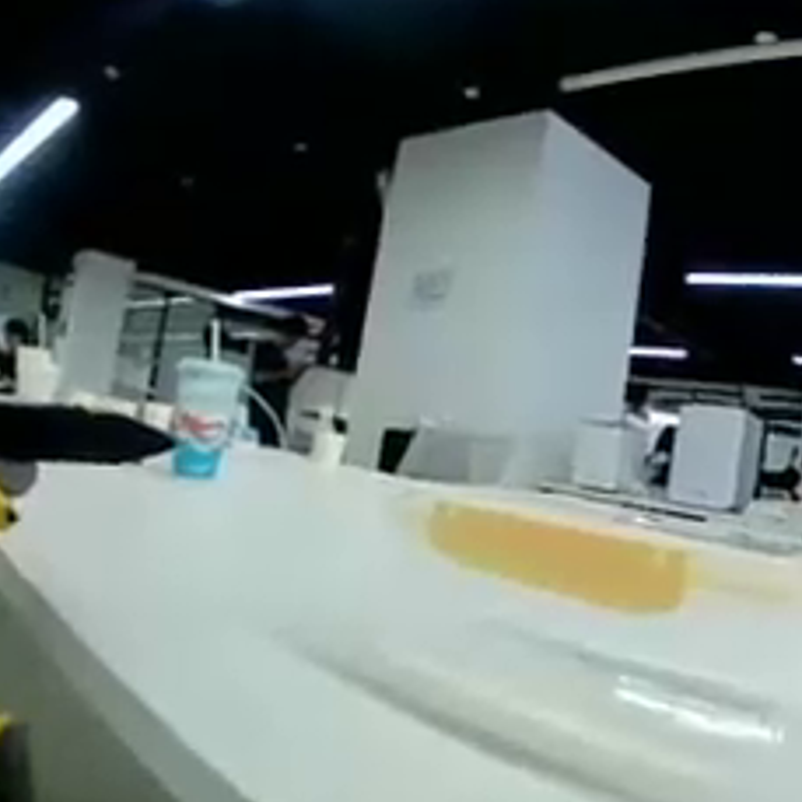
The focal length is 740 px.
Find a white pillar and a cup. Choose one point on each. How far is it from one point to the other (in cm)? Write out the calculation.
White pillar: at (506, 278), depth ~ 342.5 cm
Cup: at (211, 390), depth ~ 95.8 cm
Offset in the image plane ~ 86.4 cm
Depth offset = 342.5 - 95.8 = 246.7 cm
Total distance = sqrt(offset in the image plane**2 + depth offset**2) = sqrt(86.4**2 + 246.7**2) = 261.4 cm
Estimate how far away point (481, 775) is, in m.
0.222
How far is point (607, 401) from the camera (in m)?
3.711
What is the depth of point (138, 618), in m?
0.319
